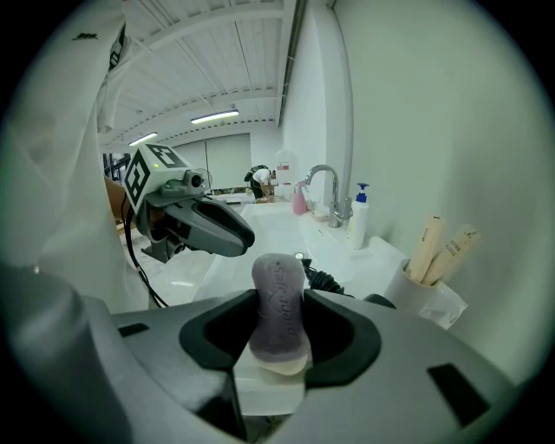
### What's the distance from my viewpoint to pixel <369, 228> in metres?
roughly 0.582 m

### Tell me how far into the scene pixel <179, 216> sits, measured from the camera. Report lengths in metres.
roughly 0.131 m

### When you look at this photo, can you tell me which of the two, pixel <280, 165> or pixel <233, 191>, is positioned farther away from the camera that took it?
pixel <233, 191>

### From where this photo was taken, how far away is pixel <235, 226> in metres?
roughly 0.182 m

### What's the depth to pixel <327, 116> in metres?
roughly 0.637 m

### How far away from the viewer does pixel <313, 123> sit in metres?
roughly 0.866 m

